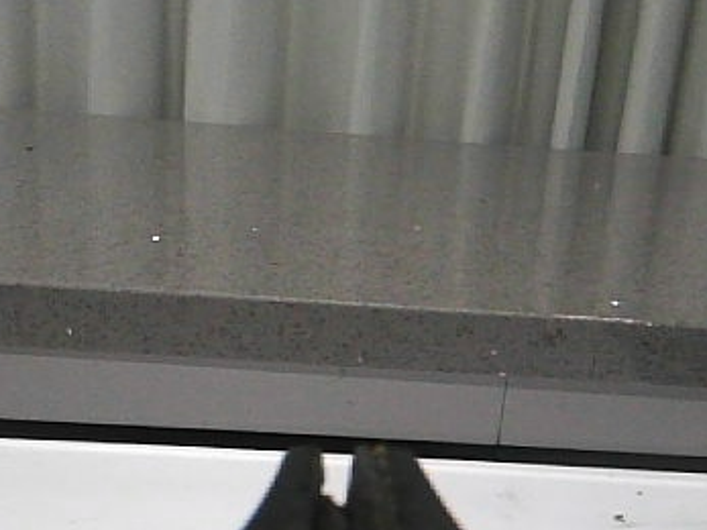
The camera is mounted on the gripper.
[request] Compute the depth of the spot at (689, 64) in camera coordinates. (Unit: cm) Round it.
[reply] 107 cm
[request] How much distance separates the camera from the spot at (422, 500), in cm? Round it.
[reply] 11 cm
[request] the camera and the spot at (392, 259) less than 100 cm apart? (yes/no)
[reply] yes
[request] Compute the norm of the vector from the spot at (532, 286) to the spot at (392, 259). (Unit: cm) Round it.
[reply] 10 cm
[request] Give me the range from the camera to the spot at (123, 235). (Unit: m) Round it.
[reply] 0.67 m
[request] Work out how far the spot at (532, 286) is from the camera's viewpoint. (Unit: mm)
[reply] 624 mm
